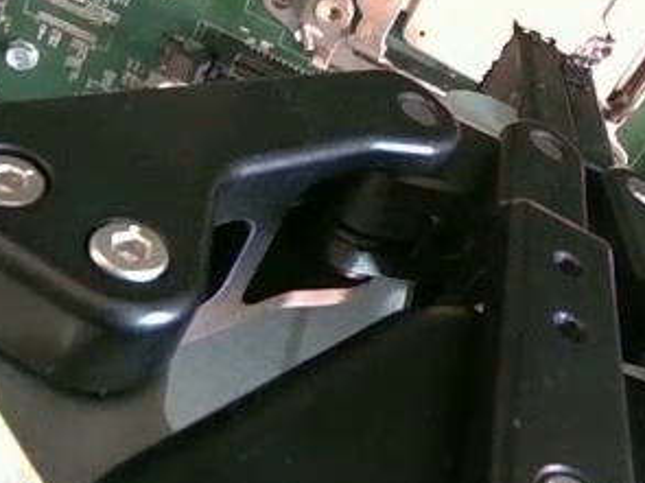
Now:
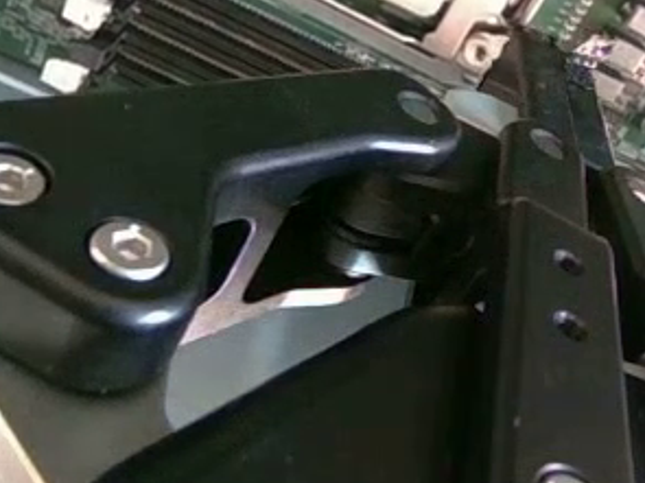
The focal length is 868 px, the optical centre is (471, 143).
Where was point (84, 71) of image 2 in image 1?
hidden
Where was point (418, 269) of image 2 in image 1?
on the gripper
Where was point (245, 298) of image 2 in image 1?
on the gripper
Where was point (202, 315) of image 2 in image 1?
on the gripper
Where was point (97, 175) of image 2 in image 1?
on the gripper
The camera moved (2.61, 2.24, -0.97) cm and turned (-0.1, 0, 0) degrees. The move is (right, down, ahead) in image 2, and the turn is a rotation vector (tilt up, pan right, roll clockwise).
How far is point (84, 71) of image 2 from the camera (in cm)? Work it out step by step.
Same point in image 1: hidden, so can't triangulate
Depth by eye ≈ 22.6 cm
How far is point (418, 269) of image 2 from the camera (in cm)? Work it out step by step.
Same point in image 1: it moves with the camera, so can't triangulate
Depth by eye ≈ 11.2 cm
